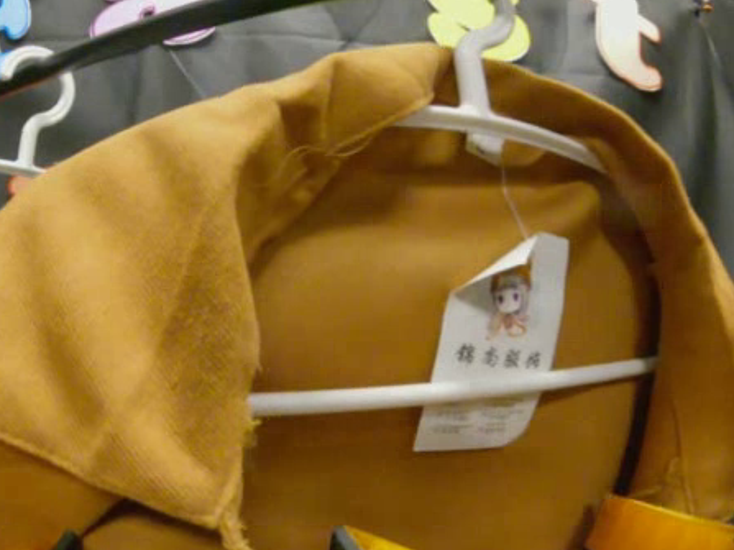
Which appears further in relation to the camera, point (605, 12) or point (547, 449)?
point (605, 12)

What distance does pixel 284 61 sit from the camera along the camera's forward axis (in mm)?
663

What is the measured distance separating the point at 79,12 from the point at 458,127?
2.643ft

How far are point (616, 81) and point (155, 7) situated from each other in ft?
2.32

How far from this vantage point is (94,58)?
0.22 metres

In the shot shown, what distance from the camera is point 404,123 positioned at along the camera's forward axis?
14.2 cm

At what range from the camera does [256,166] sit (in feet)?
0.37

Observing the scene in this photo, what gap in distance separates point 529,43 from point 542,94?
2.170 feet

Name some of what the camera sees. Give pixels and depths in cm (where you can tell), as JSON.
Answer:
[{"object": "brown garment", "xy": [150, 335]}, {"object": "paper tag", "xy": [503, 343], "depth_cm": 15.1}]

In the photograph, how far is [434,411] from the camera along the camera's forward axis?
5.72 inches

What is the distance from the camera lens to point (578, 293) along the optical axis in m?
0.17

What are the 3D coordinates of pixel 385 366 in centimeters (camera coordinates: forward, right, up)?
(13.9, 0.5, -2.7)

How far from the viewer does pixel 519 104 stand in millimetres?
159

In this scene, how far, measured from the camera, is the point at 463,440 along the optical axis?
0.15 m

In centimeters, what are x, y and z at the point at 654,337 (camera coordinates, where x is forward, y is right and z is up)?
(17.4, 10.9, -2.3)

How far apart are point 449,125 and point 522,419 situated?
4.02 inches

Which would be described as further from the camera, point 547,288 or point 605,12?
point 605,12
